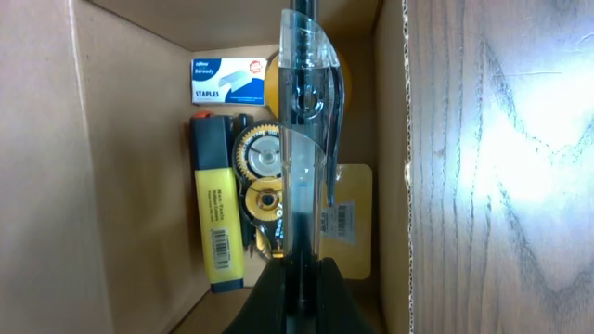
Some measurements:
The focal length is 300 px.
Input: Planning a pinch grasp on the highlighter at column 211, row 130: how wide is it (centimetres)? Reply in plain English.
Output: A gripper closing on the highlighter at column 211, row 130 needs an opening of about 2.5 centimetres.
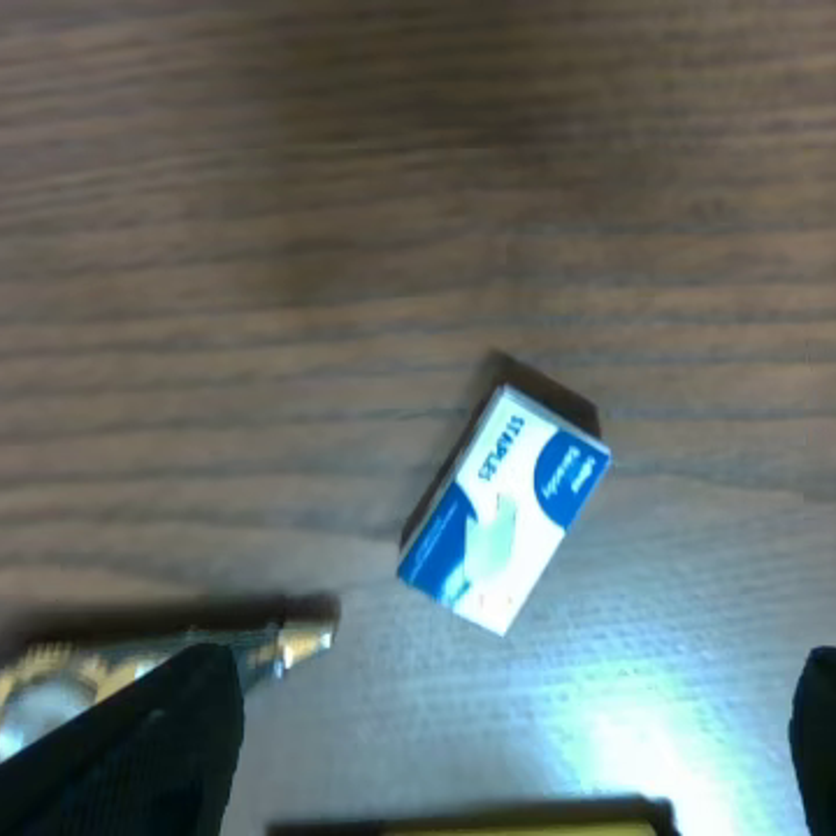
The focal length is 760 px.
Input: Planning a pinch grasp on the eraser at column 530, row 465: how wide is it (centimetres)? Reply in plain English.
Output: A gripper closing on the eraser at column 530, row 465 needs an opening of about 3.1 centimetres.
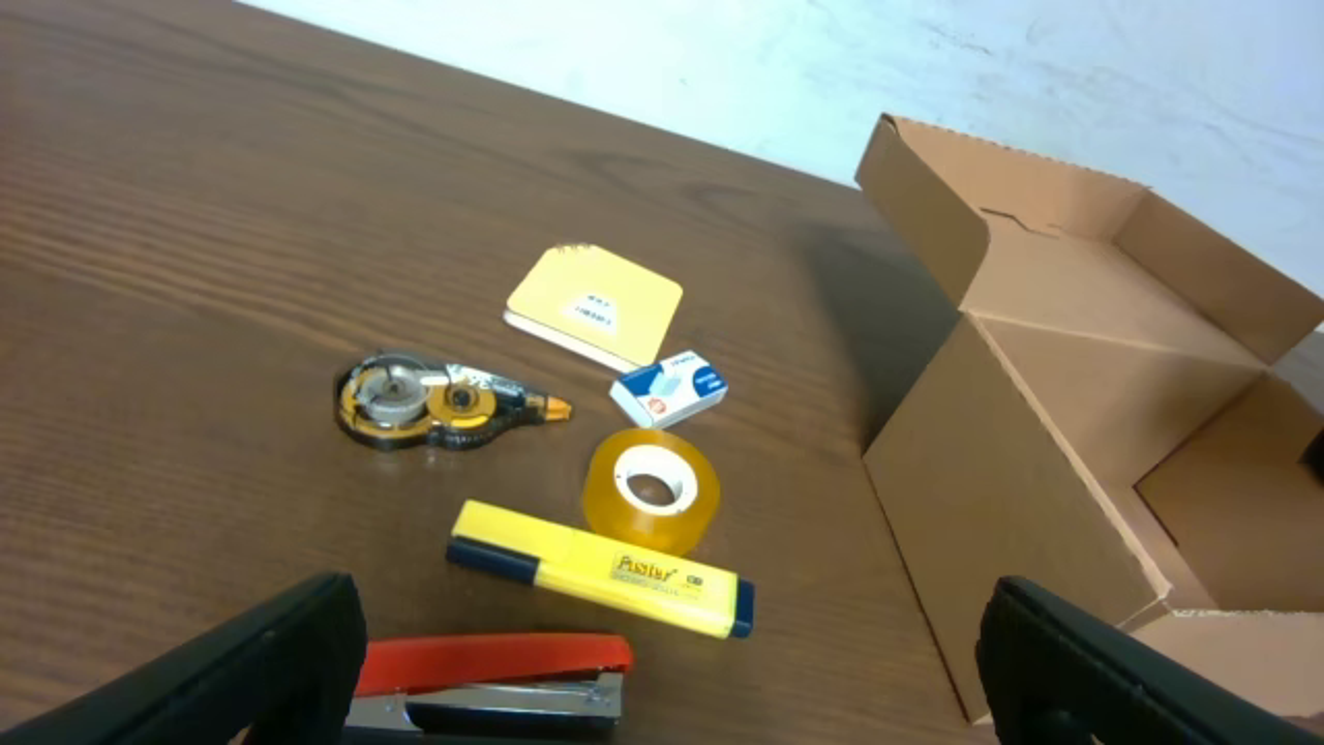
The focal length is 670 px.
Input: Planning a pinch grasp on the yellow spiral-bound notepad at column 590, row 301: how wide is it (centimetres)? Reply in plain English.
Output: A gripper closing on the yellow spiral-bound notepad at column 590, row 301 needs an opening of about 8.0 centimetres.
